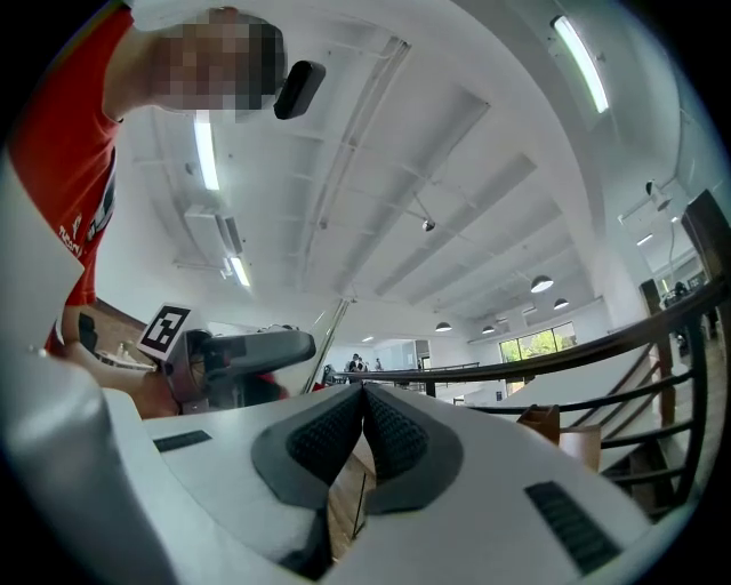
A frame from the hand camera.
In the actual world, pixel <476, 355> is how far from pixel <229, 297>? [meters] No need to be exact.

10.18 meters

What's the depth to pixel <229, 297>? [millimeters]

4267 millimeters

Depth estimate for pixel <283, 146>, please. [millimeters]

1769 millimeters

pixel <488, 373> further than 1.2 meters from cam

no

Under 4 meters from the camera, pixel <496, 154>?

yes

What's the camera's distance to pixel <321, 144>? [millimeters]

1824 millimeters

